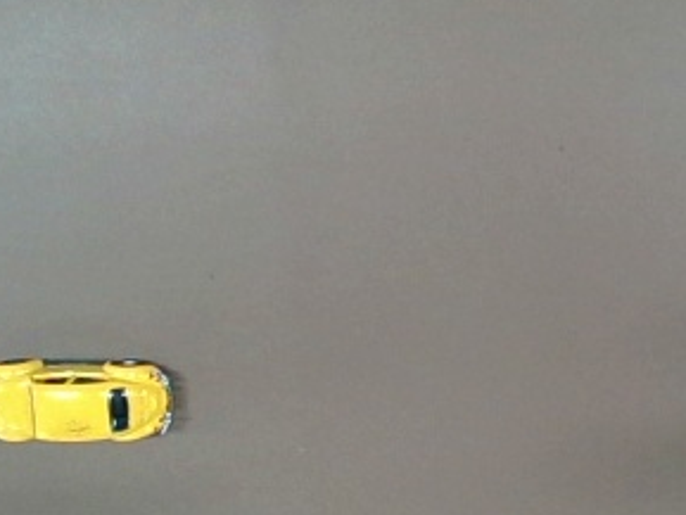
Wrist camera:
Input: How far into the scene is the surface at (x=352, y=290), counting from the camera?
Output: ~21.5 inches.
Input: Camera distance of the surface at (x=141, y=414)?
Output: ~21.4 inches.
Input: 10 inches: is the surface at (x=532, y=141) farther than that from the camera?
Output: Yes.
Input: In the actual world, the surface at (x=352, y=290) is how far from the surface at (x=525, y=245)?
Output: ~4.1 inches.
Input: I need to know if the surface at (x=188, y=513) is closer than 30 inches to the camera.
Output: Yes.
